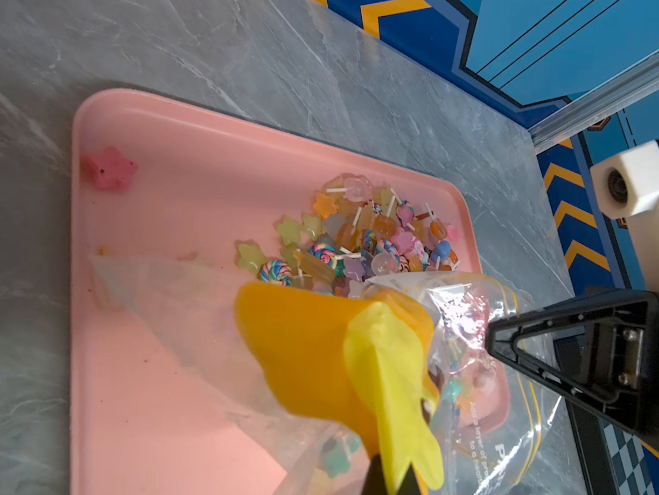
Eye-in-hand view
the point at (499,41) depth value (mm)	515
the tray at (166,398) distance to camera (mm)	217
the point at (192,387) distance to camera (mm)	225
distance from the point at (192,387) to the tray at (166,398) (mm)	14
